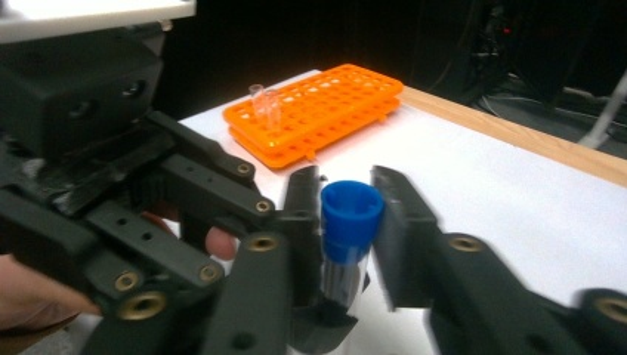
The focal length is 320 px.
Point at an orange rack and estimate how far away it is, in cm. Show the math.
Location: (342, 99)
Edges: (240, 144), (401, 84)
Span in the image = √((401 - 240)² + (144 - 84)²) = 172 px
Physical span ≈ 24.6 cm
Distance from the camera = focal length · physical span / span in the image = 320 · 24.6 / 172 = 45.8 cm
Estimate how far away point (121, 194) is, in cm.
11.7
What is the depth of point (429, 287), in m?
0.070
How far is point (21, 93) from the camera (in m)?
0.083
